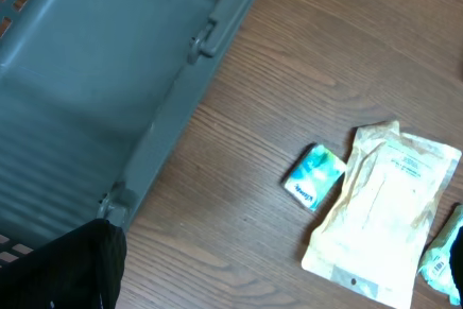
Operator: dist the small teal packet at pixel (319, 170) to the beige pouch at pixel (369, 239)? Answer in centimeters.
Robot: 10.8
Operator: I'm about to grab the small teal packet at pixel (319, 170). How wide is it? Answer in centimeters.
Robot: 5.0
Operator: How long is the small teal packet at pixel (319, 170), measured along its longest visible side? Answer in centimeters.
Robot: 7.4
